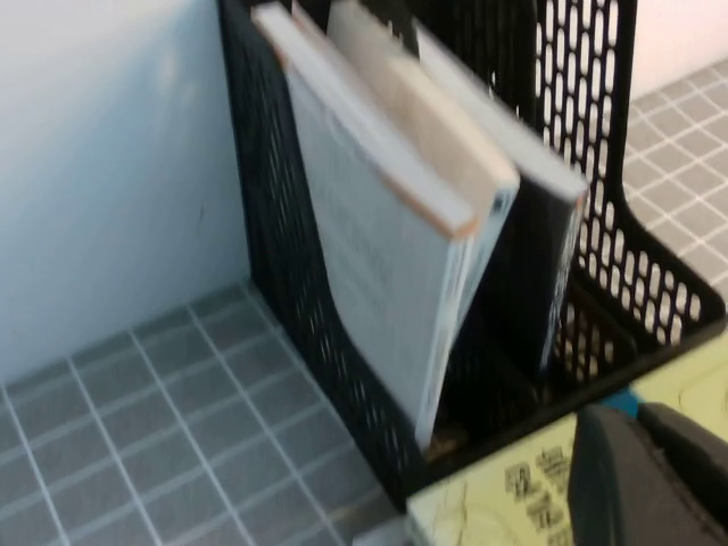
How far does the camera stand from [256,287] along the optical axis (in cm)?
61.4

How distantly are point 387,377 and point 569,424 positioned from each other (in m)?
0.11

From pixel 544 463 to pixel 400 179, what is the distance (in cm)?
19.1

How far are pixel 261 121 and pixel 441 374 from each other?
0.640 ft

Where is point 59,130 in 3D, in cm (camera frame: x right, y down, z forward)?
(-17.8, -9.1, 41.3)

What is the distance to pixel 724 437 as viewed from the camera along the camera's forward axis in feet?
1.35

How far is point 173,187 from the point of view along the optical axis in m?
0.49

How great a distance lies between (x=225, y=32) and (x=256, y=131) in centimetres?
6.2

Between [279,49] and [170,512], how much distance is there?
0.31m

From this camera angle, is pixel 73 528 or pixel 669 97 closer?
pixel 73 528

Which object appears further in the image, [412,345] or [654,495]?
[412,345]

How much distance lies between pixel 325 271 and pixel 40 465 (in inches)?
9.96

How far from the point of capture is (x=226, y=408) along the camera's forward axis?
53.3 cm

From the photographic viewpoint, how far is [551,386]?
1.770ft

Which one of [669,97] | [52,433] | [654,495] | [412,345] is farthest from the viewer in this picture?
[669,97]

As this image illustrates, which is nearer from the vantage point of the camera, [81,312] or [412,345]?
[412,345]

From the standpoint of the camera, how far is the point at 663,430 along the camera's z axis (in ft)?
0.32

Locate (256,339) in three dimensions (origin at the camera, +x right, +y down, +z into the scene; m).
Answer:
(-0.087, 0.048, 0.580)

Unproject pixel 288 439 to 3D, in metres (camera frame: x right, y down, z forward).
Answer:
(-0.053, 0.119, 0.518)

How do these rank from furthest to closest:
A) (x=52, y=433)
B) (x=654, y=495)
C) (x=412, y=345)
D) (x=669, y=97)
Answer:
(x=669, y=97)
(x=52, y=433)
(x=412, y=345)
(x=654, y=495)

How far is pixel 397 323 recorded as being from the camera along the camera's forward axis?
1.249 ft

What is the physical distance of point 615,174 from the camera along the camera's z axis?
51.8 cm

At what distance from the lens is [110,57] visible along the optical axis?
401mm
